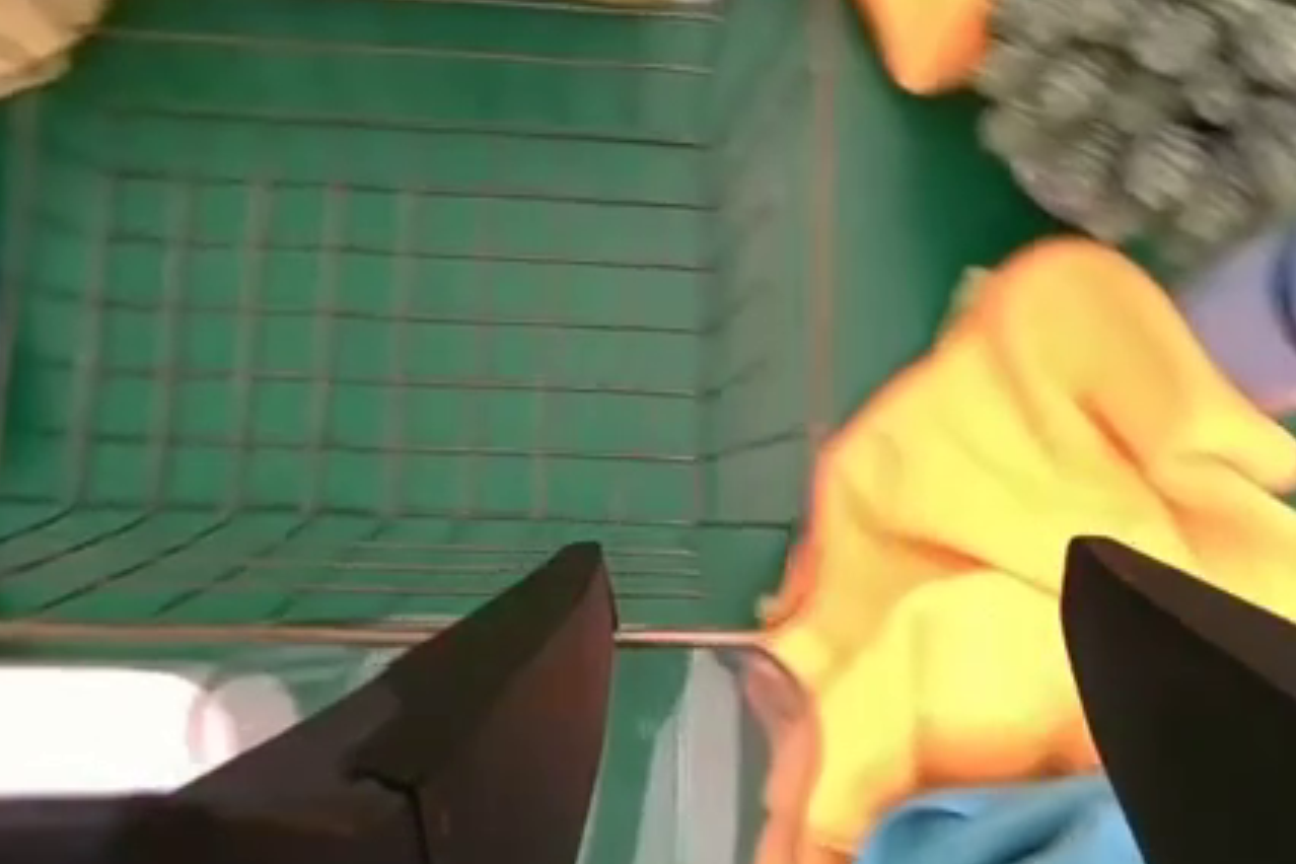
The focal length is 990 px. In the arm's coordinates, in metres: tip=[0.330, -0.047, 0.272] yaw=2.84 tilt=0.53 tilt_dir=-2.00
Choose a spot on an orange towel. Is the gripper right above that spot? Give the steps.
Orange towel: at (987, 540)
Spot straight below the gripper: (711, 604)
Gap right in the image ≈ 0.096 m
Gap up in the image ≈ 0.022 m
Image right, in the arm's axes = (cos(yaw), sin(yaw)) = (cos(2.84), sin(2.84)) = (-0.955, 0.297)
Image up, in the arm's axes = (-sin(yaw), cos(yaw)) = (-0.297, -0.955)
Move = gap right × image right + gap up × image up = 0.096 × (-0.955, 0.297) + 0.022 × (-0.297, -0.955) = (-0.098, 0.008) m
Goal = tip + move = (0.330, -0.047) + (-0.098, 0.008) = (0.232, -0.039) m
Length of the move = √((-0.098)² + 0.008²) = 0.098 m
Lined up (within 0.02 m)? 0.098 ≥ 0.02, so no
